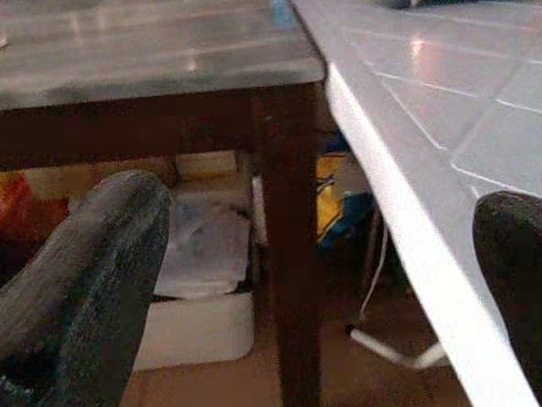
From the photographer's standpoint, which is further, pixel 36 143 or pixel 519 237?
pixel 36 143

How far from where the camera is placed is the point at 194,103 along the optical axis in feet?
1.51

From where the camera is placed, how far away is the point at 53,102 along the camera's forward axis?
1.441ft

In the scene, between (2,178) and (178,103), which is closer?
(178,103)

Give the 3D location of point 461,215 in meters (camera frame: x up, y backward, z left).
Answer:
(-0.006, -0.224, -0.091)

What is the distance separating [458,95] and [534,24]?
0.851 feet

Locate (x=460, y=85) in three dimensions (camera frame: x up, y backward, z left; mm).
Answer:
(93, -364, -149)

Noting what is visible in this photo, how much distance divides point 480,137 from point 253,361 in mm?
859

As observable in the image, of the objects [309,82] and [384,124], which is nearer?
[384,124]

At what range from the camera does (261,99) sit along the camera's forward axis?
46.5cm

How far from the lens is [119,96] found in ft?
1.45

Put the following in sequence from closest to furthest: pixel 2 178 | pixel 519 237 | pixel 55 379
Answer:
pixel 55 379
pixel 519 237
pixel 2 178

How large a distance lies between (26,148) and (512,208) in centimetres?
48.8

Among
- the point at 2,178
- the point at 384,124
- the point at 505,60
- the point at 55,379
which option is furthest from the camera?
the point at 2,178

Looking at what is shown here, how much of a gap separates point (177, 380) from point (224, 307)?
197mm

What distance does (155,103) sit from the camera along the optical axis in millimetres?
453

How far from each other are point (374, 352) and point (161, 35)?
0.79 meters

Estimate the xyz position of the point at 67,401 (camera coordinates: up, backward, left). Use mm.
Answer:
(-25, -64, 26)

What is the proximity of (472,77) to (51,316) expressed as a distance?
0.39 metres

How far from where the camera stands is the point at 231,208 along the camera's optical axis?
3.401ft

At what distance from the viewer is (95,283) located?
0.222 ft

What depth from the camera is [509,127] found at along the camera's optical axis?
29.7 cm

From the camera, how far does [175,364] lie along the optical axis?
1058 millimetres
